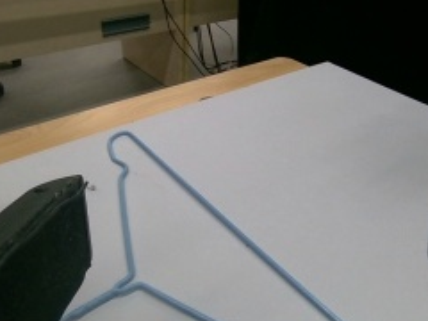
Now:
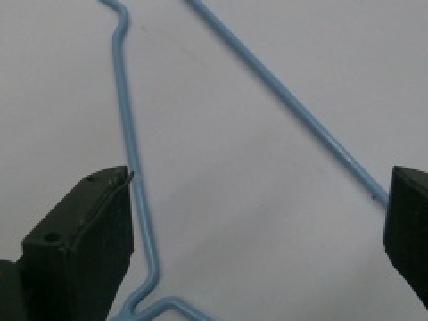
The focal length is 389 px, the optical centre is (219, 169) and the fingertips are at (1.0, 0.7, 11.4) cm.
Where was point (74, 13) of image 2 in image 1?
[99, 166]
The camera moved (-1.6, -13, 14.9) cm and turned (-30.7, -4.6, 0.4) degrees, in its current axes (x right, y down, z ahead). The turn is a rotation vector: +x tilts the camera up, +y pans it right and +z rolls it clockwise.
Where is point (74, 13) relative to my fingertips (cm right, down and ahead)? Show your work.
Same point in image 1: (99, 166)
Lens distortion: small
With the camera's turn undone = (99, 166) rotated by (30.7, 4.6, -0.4) degrees = (116, -62)
Disparity in y = -62 - 13 = -75 px
Pixels from centre = -62 - 169 = -231 px
Depth = (focal length * move down - pixels from centre * move ahead) / disparity = (389 * (-13) - (-231) * 14.9) / (-75) = (-5057 - (-3441.9)) / (-75) = -1615.1 / (-75) = 21.5 cm
Right of the camera ~ -8.2 cm
Down from the camera ~ -8.8 cm
From the fingertips = (right, down, depth) - fingertips = (-8.2, -8.8, 21.5) - (1.0, 0.7, 11.4) = (-9.2, -9.5, 10.1) cm
Between the fingers? no
